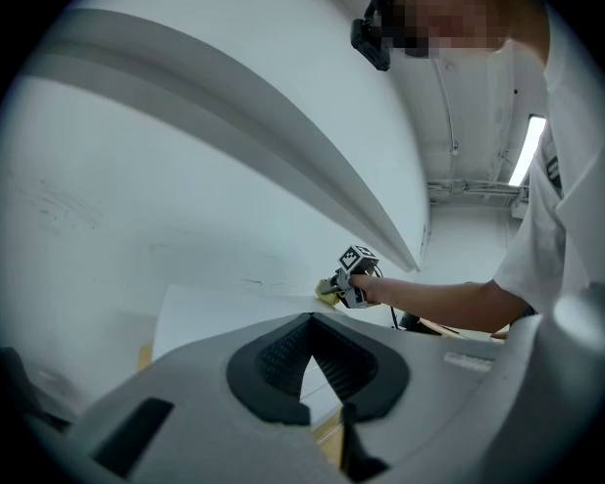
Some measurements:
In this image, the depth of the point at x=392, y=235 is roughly 44.5 inches.
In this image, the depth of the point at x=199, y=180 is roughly 13.6 inches.
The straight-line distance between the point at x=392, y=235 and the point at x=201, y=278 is 51.4 inches.
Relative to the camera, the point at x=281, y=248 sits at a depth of 21.5 inches.
